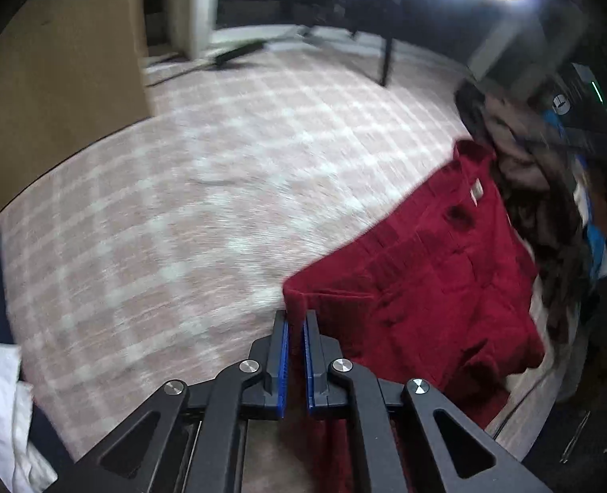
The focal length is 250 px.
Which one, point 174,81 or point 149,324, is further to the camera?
point 174,81

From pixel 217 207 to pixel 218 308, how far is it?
0.241 feet

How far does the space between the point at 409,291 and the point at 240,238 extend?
0.129 m

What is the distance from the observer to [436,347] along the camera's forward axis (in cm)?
15.7

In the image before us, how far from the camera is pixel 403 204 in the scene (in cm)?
19.9

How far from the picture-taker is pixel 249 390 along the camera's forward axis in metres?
0.068

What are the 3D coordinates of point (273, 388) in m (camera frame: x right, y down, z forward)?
(-0.009, 0.045, 0.069)

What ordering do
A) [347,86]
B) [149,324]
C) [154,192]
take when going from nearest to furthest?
[149,324] → [154,192] → [347,86]

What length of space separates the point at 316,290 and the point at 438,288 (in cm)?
10.7

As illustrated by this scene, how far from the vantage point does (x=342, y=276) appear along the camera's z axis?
159mm

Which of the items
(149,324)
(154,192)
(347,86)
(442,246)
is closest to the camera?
(149,324)

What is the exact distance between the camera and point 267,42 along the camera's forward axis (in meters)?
0.236

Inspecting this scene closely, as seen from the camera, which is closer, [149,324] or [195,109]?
[149,324]

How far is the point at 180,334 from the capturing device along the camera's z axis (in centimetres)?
13.5

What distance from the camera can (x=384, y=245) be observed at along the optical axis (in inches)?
7.02

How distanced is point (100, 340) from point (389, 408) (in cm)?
17.6

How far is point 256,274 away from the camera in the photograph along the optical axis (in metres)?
0.161

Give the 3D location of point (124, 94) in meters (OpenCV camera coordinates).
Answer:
(-0.169, -0.148, 0.154)

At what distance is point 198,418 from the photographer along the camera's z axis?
58 millimetres

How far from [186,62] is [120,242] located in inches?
10.28

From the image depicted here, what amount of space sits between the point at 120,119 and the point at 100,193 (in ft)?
0.280

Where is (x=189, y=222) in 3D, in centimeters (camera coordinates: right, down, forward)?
(-8.1, -1.7, 16.3)

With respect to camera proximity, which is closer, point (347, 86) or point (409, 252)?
point (409, 252)
